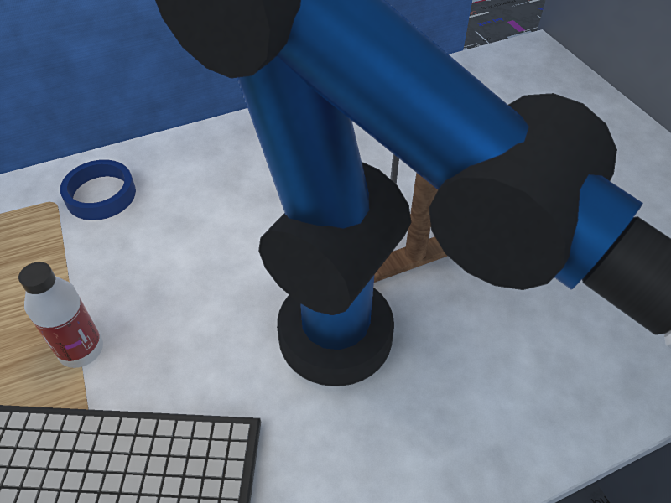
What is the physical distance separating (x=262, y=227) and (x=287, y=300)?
0.501ft

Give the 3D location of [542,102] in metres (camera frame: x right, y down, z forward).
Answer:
(0.149, -0.108, 0.443)

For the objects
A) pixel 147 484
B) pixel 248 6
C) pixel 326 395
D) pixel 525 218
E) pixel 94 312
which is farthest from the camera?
pixel 94 312

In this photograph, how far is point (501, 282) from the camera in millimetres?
450

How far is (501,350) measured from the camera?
0.700 m

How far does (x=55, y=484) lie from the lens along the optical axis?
0.582 meters

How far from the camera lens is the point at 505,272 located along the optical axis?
0.440 meters

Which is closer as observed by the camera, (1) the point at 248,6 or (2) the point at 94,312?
(1) the point at 248,6

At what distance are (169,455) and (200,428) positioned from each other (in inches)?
1.52

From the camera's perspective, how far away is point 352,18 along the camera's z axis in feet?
1.282

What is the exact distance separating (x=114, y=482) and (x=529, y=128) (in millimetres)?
487

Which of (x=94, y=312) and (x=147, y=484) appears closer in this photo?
(x=147, y=484)

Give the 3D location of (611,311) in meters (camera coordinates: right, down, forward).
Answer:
(0.331, 0.072, 0.734)

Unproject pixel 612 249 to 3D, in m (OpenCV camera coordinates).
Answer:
(0.183, -0.001, 0.405)

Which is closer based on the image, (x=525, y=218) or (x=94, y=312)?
(x=525, y=218)

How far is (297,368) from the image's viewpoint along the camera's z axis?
2.181 ft

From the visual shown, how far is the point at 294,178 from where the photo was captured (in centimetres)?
48.8

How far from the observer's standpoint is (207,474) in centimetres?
58.9

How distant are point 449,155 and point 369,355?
0.302 m

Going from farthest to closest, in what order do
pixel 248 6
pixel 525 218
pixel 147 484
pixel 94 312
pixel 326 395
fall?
pixel 94 312
pixel 326 395
pixel 147 484
pixel 525 218
pixel 248 6

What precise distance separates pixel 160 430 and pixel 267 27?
0.423 metres

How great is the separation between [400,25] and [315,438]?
1.363ft

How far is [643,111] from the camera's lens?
979 mm
